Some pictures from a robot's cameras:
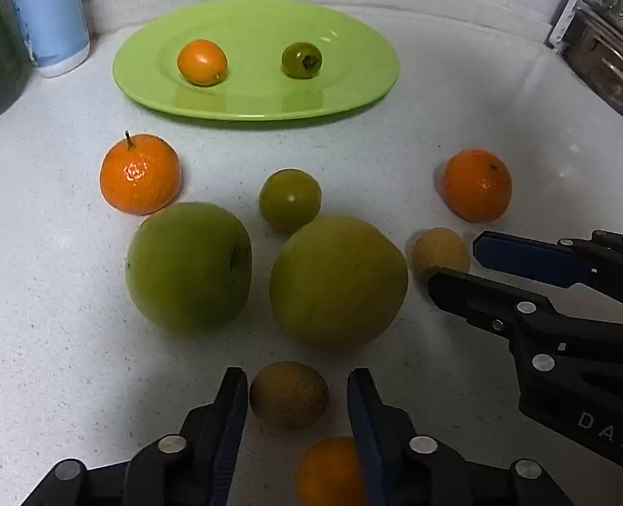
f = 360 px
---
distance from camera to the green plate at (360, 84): 0.229 m
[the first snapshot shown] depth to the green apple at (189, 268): 0.109 m
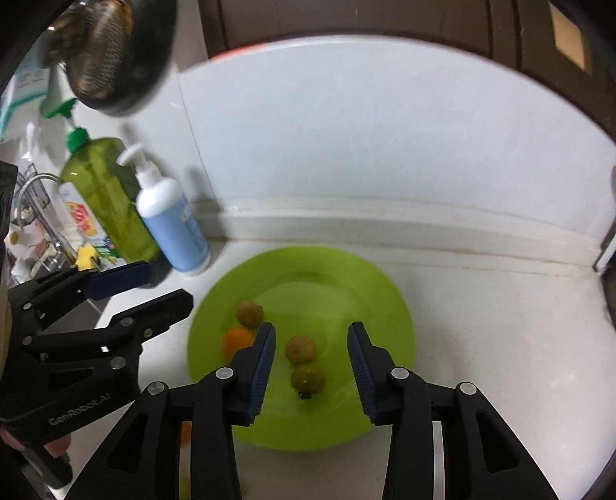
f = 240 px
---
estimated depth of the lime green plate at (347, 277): 0.257 m
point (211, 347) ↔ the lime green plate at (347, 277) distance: 0.162 m
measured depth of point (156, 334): 0.100 m
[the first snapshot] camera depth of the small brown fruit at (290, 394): 0.111 m
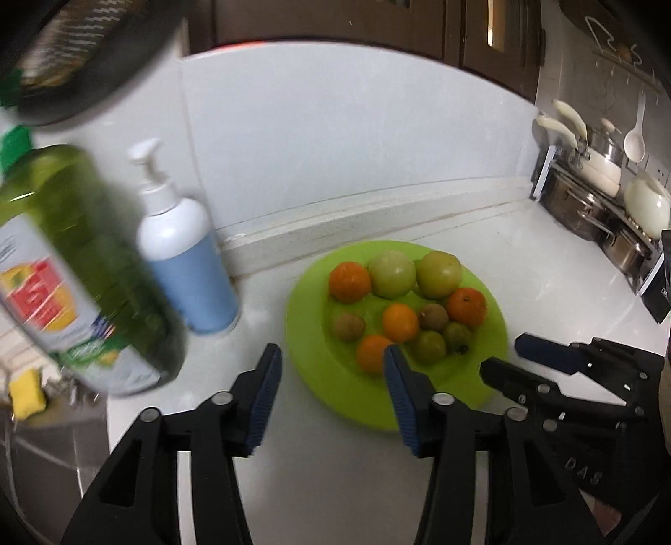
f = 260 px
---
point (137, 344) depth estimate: 0.152 m
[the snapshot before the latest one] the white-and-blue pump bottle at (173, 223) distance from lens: 0.234 m
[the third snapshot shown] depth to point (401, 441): 0.171 m
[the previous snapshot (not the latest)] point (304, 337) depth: 0.200 m
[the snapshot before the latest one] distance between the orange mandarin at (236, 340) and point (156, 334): 0.103 m
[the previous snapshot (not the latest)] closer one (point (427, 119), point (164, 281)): Point (427, 119)
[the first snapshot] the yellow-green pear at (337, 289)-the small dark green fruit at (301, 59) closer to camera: The yellow-green pear
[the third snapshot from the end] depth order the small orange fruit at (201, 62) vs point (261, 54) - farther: Point (261, 54)
